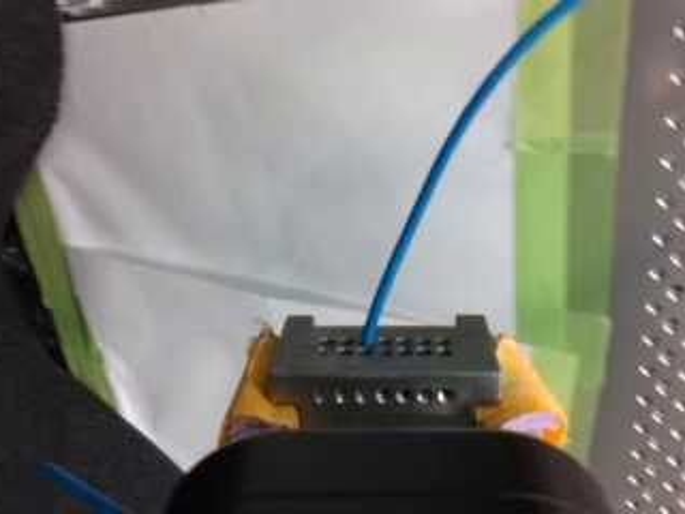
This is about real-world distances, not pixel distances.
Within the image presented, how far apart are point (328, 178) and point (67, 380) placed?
1.165 feet

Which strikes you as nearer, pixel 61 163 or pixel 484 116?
pixel 484 116

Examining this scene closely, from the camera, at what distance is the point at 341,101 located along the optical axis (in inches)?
14.62

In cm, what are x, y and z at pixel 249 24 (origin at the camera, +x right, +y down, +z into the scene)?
(-5.3, -13.3, 37.8)

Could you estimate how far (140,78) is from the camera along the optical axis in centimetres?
43.2

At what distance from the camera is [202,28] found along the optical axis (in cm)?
39.4

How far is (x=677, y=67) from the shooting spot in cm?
28.6

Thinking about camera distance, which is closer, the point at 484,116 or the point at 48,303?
the point at 484,116

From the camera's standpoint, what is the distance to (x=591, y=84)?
0.305 m

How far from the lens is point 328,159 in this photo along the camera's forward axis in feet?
1.285

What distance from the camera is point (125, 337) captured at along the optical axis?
55.7 centimetres

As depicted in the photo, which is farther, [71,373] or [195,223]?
[71,373]

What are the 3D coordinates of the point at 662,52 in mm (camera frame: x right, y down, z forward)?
(144, -92, 287)

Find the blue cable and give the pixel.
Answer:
[431, 183]

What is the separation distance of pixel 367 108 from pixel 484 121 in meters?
0.068

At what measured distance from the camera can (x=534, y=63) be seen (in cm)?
31.3

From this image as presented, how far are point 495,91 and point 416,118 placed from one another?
4.7cm

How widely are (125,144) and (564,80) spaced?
0.302m

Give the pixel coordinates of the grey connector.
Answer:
(384,363)
